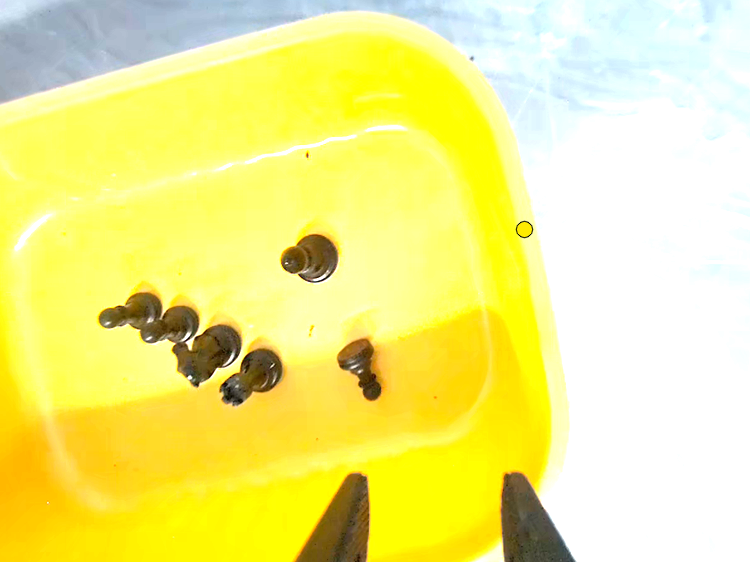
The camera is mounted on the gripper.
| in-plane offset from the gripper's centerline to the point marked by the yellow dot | right 2.8 cm, up 3.9 cm |
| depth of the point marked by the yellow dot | 12.2 cm |
